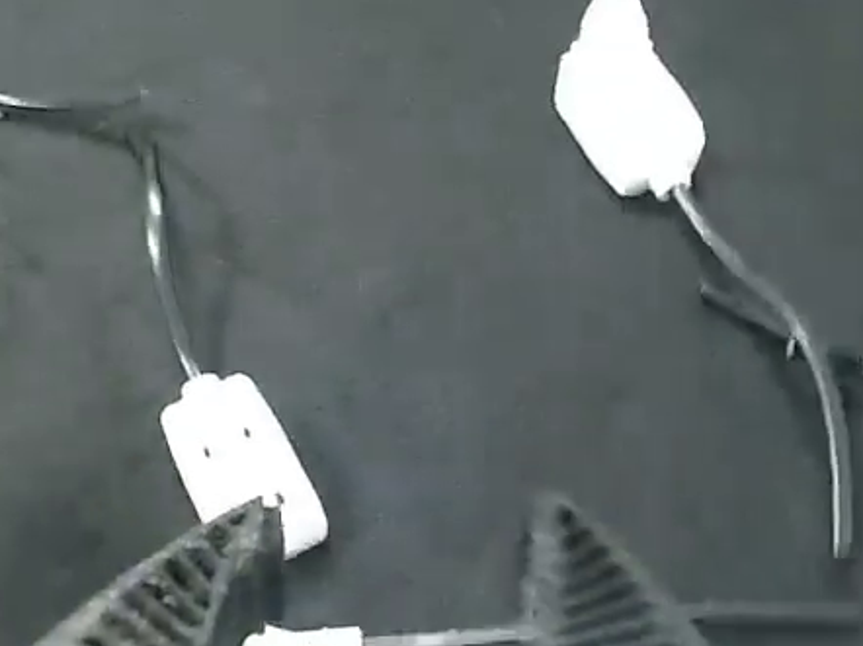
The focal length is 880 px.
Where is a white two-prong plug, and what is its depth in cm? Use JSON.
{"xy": [231, 449], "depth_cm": 23.6}
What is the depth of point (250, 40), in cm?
33.6
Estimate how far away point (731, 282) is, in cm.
26.6
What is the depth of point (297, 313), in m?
0.28
